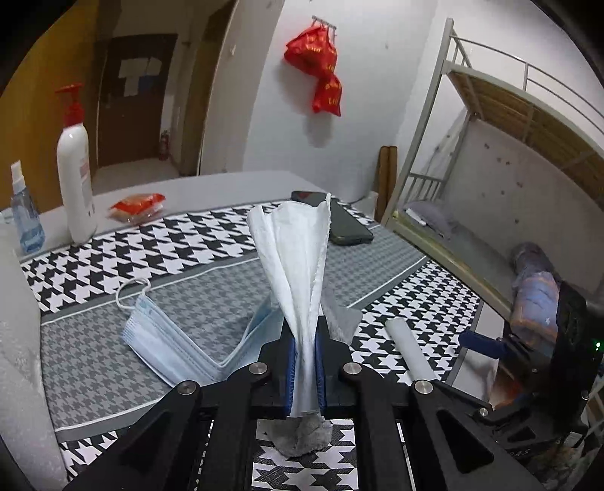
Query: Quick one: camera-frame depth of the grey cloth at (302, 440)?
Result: 0.10 m
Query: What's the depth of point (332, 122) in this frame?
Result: 1.41 m
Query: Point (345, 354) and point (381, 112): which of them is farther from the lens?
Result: point (381, 112)
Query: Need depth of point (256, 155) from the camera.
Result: 1.24 m
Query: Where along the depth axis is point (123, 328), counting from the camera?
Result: 0.14 m
